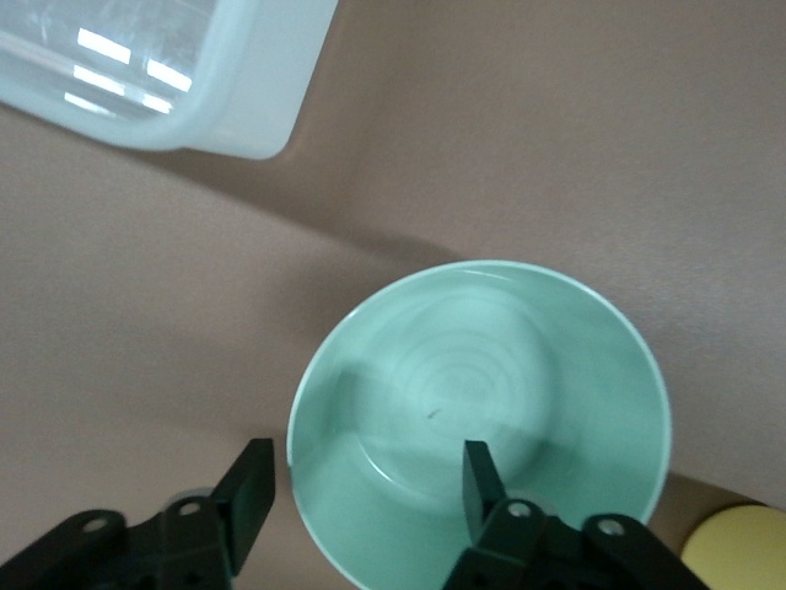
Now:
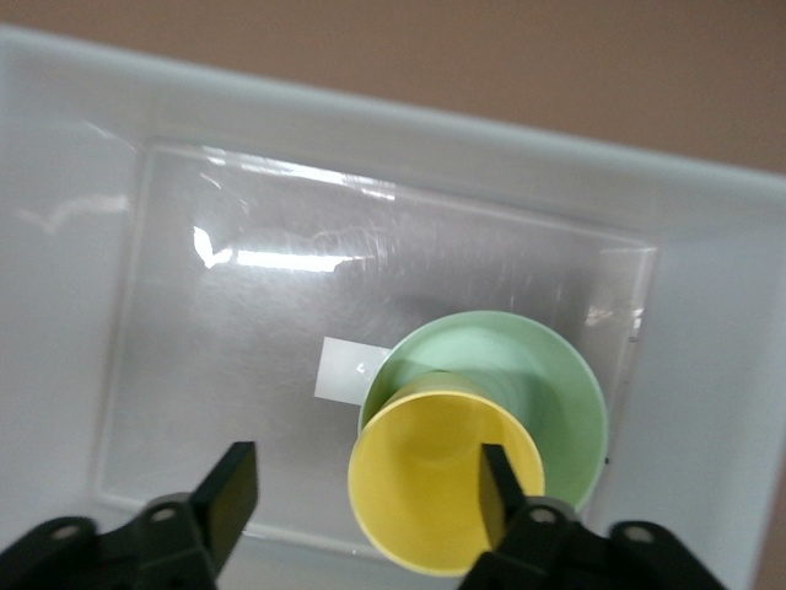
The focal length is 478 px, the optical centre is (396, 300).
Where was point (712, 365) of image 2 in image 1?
out of view
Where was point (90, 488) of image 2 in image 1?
out of view
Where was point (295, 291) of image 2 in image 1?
out of view
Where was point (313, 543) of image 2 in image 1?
out of view
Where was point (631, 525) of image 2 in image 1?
on the gripper
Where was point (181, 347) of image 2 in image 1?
out of view
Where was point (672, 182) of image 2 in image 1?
out of view
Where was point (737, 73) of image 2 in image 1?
out of view
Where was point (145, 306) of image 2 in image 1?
out of view
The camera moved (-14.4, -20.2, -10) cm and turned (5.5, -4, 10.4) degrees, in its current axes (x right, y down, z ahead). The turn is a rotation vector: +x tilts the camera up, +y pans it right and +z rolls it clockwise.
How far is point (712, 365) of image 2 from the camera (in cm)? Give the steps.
Same point in image 1: out of view, so can't triangulate
Estimated depth ~ 21.5 cm
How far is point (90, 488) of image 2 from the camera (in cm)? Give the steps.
Same point in image 1: out of view, so can't triangulate
Estimated depth ~ 27.7 cm
